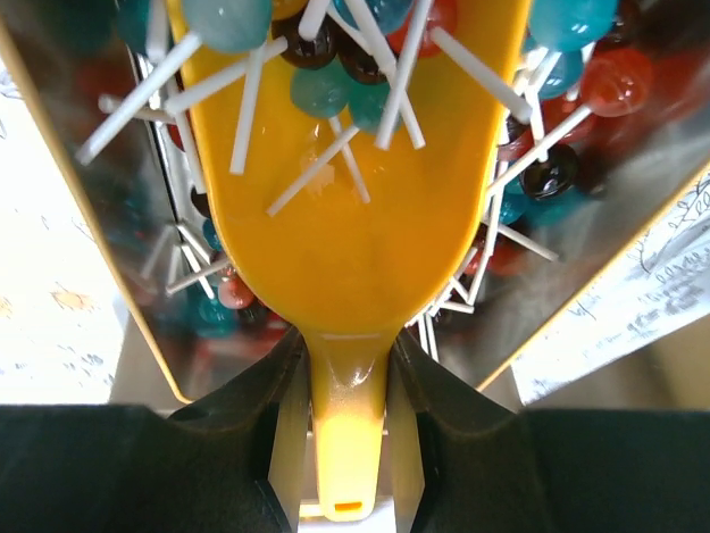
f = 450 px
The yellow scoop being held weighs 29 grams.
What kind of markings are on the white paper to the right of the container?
Dark handwritten-looking scribbles or line drawings
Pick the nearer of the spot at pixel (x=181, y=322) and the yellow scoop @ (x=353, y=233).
yellow scoop @ (x=353, y=233)
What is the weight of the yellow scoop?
29 grams
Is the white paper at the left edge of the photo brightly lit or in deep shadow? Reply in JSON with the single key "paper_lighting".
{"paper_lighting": "brightly lit"}
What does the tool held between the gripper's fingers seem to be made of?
It seems to be made of smooth, shiny plastic.
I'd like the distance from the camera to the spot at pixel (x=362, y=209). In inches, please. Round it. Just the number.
4
